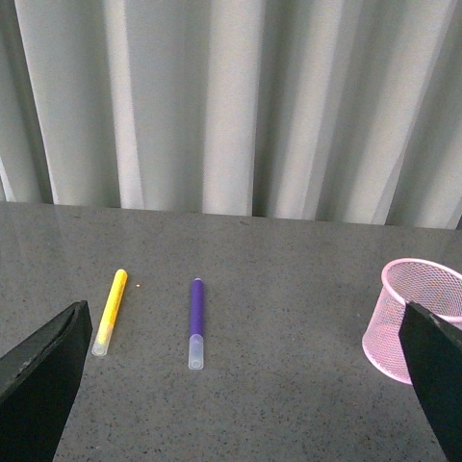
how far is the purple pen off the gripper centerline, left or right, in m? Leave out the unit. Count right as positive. -0.019
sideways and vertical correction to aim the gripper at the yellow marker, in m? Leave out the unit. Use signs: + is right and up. (-0.120, -0.231)
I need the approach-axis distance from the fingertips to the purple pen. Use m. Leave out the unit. 0.292
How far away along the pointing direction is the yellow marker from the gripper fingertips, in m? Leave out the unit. 0.226
